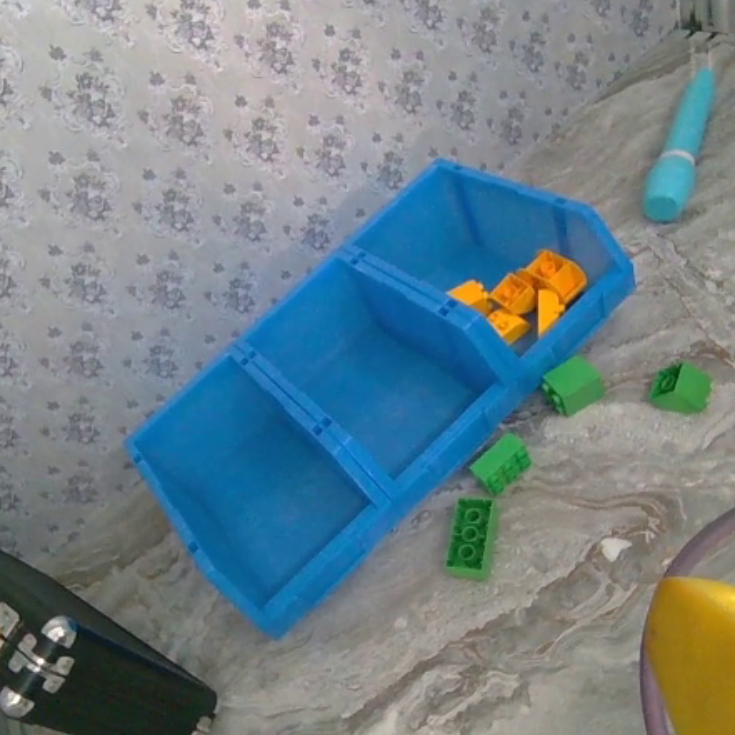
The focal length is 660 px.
Question: How long do you think the blue bin at (372, 384) is?
(A) 80 centimeters
(B) 45 centimeters
(C) 26 centimeters
Answer: (B) 45 centimeters

Question: What is the distance between the blue bin at (372, 384) and the black case at (75, 675), measured point to point?
(A) 21 centimeters
(B) 40 centimeters
Answer: (B) 40 centimeters

Question: What's the distance from my viewpoint to the black case?
(A) 11 centimeters
(B) 43 centimeters
(C) 22 centimeters
(D) 6 centimeters
Answer: (B) 43 centimeters

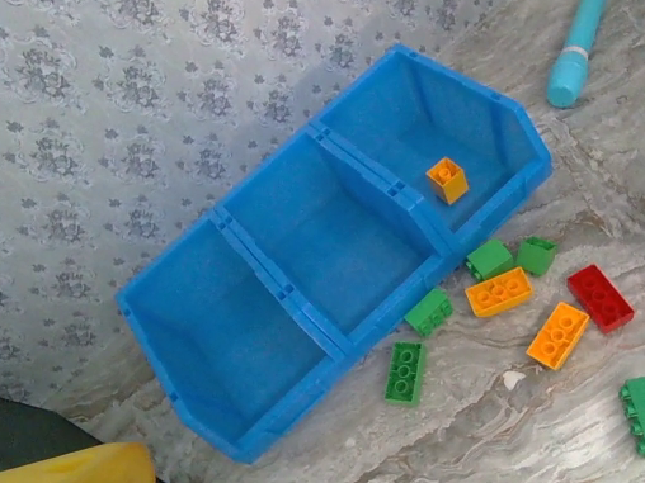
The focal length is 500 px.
Question: How long do you think the red lego at (603, 302) is?
(A) 6 centimeters
(B) 11 centimeters
Answer: (A) 6 centimeters

Question: What is the distance between the red lego at (603, 302) and the blue bin at (315, 255), measured point to point?
(A) 59 centimeters
(B) 35 centimeters
Answer: (B) 35 centimeters

Question: What's the distance from my viewpoint to the blue bin at (315, 255)?
(A) 95 centimeters
(B) 141 centimeters
(C) 64 centimeters
(D) 43 centimeters
Answer: (C) 64 centimeters

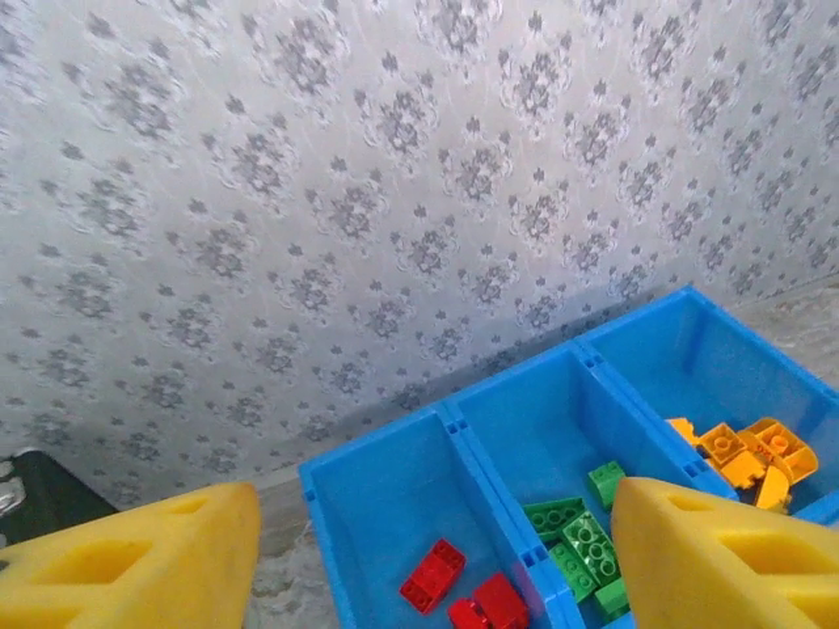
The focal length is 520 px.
Question: What is the distance between the red lego at (435, 575) and the bright blue plastic three-compartment bin at (371, 478), measured point to point?
(A) 6 centimeters
(B) 1 centimeter
(C) 11 centimeters
(D) 3 centimeters
Answer: (C) 11 centimeters

Question: What's the distance from my viewpoint to the red lego at (435, 575)?
(A) 96 centimeters
(B) 194 centimeters
(C) 48 centimeters
(D) 23 centimeters
Answer: (C) 48 centimeters

